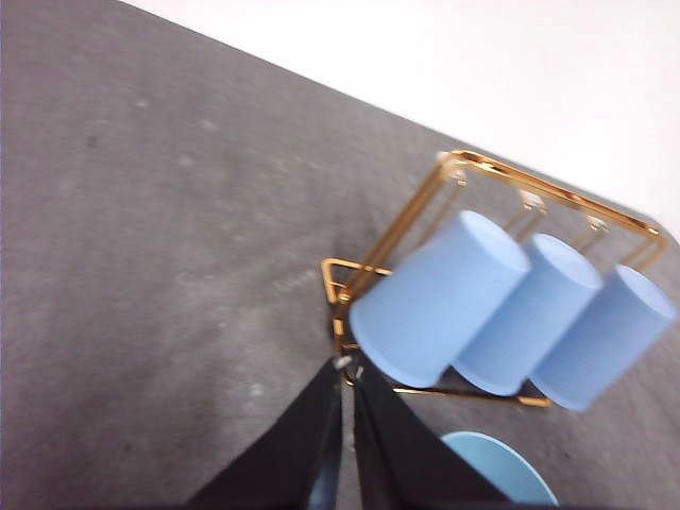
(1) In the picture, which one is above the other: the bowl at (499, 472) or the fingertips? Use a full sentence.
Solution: The fingertips appear above the bowl at (499, 472) in the picture.
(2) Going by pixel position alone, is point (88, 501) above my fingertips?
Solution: No.
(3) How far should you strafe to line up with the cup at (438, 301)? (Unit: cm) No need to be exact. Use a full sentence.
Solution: The lateral shift required before the jaws line up with the cup at (438, 301) is 6 centimetres to the right.
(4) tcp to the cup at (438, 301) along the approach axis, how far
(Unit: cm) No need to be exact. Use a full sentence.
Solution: Looking down the gripper's axis, the fingertips are behind the cup at (438, 301) by 17 centimetres.
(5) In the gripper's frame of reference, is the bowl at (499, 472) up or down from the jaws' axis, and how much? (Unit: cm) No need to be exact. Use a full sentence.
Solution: The gripper's vertical error to the bowl at (499, 472), expressed in its own frame, is 18 centimetres down.
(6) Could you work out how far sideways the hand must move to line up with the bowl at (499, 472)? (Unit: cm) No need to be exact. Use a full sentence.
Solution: The left/right displacement of the bowl at (499, 472) relative to the tool tip is 10 centimetres to the right.
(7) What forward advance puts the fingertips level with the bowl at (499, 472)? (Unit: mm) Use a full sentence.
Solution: The gripper's remaining advance to be level with the bowl at (499, 472) is 149 millimetres.
